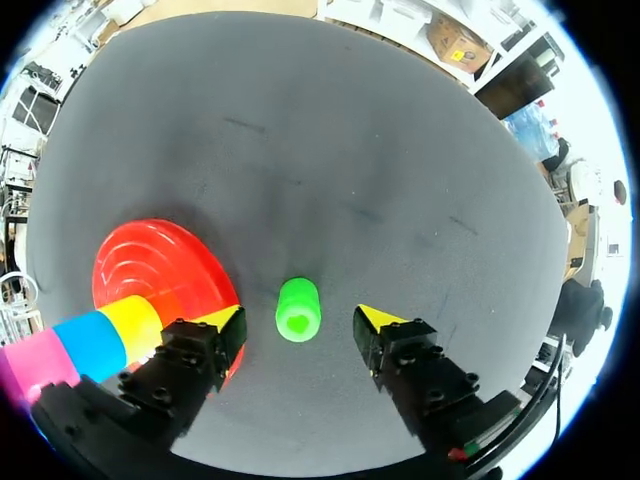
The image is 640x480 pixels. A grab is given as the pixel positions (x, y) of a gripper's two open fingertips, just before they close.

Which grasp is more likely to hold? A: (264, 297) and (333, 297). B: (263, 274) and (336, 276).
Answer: A

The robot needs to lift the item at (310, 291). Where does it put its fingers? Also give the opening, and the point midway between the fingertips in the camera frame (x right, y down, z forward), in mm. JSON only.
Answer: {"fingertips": [[263, 301], [335, 303]], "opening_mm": 46, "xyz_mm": [-5, 45, 130]}

